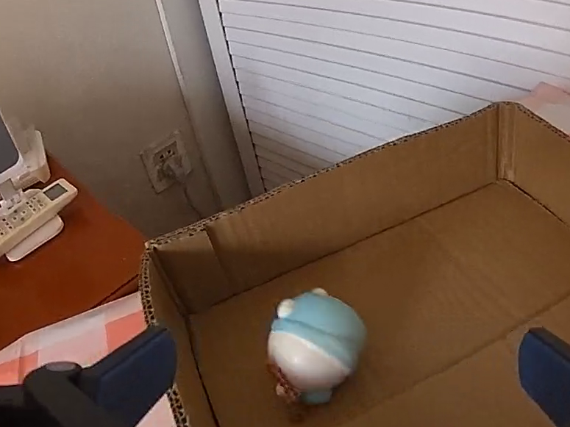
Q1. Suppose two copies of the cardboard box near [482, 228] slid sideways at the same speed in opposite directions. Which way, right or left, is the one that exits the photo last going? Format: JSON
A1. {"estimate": "left"}

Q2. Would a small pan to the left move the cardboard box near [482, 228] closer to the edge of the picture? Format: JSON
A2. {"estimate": "yes"}

